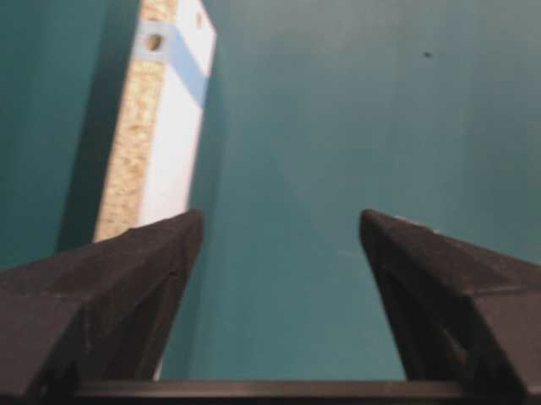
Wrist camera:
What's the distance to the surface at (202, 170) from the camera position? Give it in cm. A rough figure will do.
25 cm
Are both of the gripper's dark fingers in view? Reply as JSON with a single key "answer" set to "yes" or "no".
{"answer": "yes"}
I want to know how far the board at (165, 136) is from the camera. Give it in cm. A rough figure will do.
22 cm
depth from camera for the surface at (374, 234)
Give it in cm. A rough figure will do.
13 cm
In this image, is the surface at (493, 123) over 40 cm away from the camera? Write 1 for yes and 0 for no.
0
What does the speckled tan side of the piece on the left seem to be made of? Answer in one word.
Chipboard
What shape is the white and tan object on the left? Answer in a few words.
A long, straight bar
